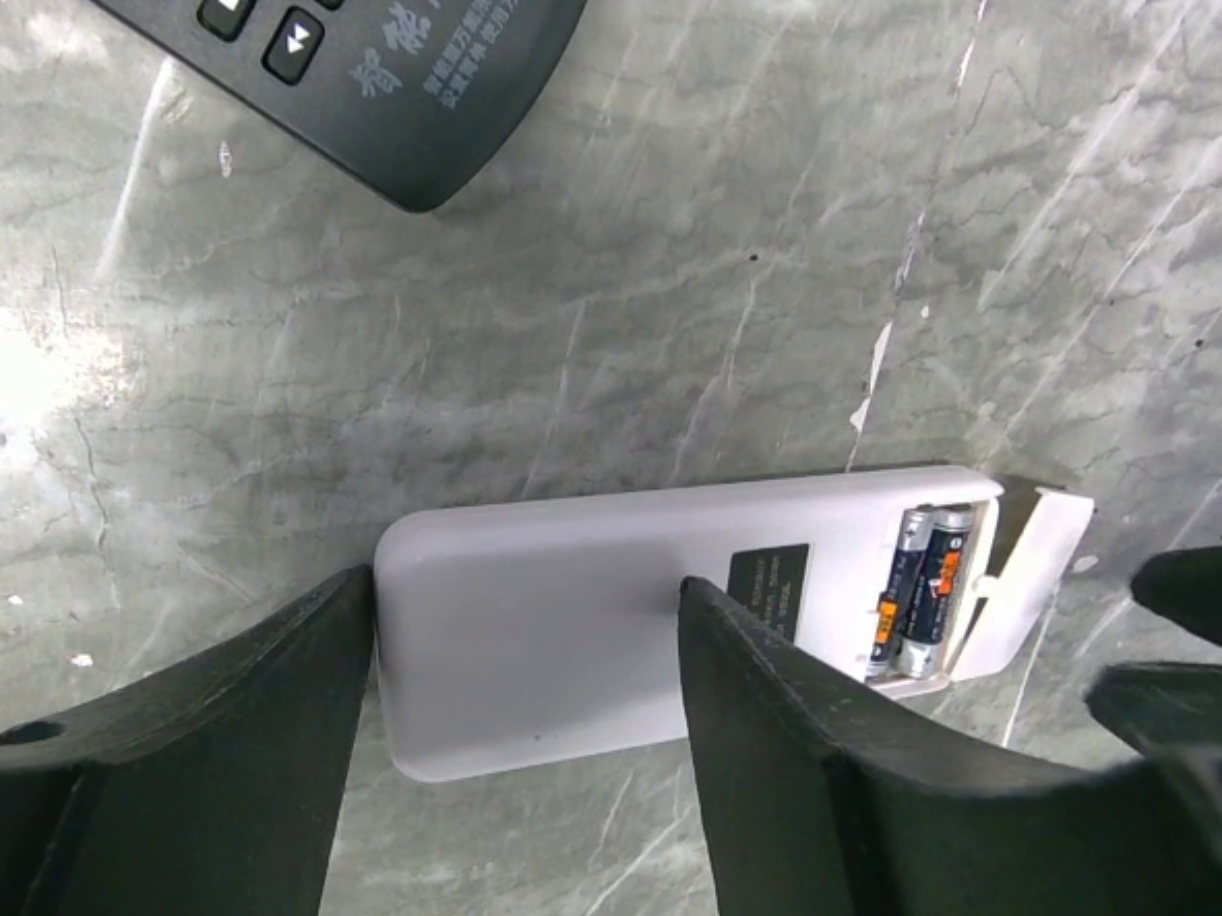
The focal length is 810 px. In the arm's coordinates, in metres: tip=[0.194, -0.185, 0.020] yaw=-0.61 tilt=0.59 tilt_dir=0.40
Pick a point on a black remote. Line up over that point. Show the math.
Black remote: pixel (406, 87)
Where the gripper would land: (525, 591)
Error right in the picture ≈ -0.020 m
Error up in the picture ≈ 0.081 m
Picture right, in the arm's axes = (cos(yaw), sin(yaw)) = (cos(-0.61), sin(-0.61)) = (0.820, -0.573)
Picture up, in the arm's axes = (-sin(yaw), cos(yaw)) = (0.573, 0.820)
Move = error right × picture right + error up × picture up = -0.020 × (0.820, -0.573) + 0.081 × (0.573, 0.820) = (0.030, 0.078) m
Target = tip + move = (0.194, -0.185) + (0.030, 0.078) = (0.224, -0.107) m
Length of the move = √(0.030² + 0.078²) = 0.084 m
Lined up already (within 0.02 m)? 0.084 ≥ 0.02, so no
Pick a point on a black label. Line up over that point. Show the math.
Black label: pixel (770, 573)
Where the gripper would land: (525, 591)
Error right in the picture ≈ 0.047 m
Error up in the picture ≈ 0.000 m
Picture right, in the arm's axes = (cos(yaw), sin(yaw)) = (cos(-0.61), sin(-0.61)) = (0.820, -0.573)
Picture up, in the arm's axes = (-sin(yaw), cos(yaw)) = (0.573, 0.820)
Move = error right × picture right + error up × picture up = 0.047 × (0.820, -0.573) + 0.000 × (0.573, 0.820) = (0.039, -0.027) m
Target = tip + move = (0.194, -0.185) + (0.039, -0.027) = (0.233, -0.212) m
Length of the move = √(0.039² + (-0.027)²) = 0.047 m
Lined up already (within 0.02 m)? 0.047 ≥ 0.02, so no
